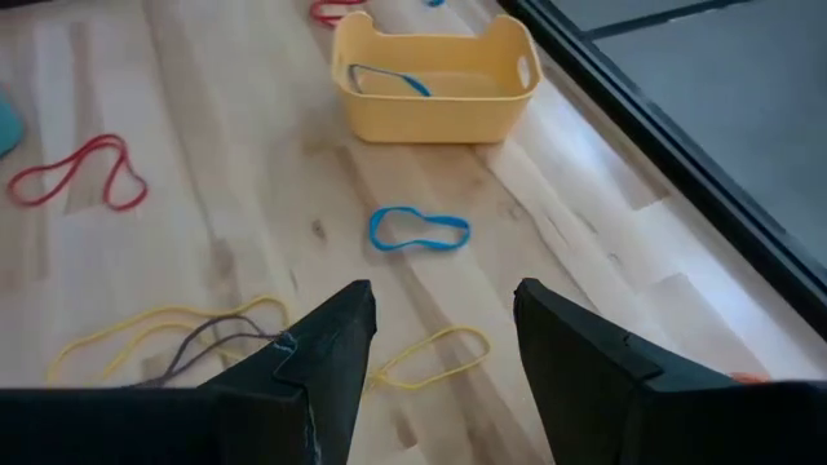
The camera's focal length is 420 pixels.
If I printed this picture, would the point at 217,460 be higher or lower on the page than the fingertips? lower
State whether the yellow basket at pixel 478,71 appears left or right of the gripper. right
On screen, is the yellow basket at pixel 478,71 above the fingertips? yes
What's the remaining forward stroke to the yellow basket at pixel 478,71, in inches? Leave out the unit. 12.4
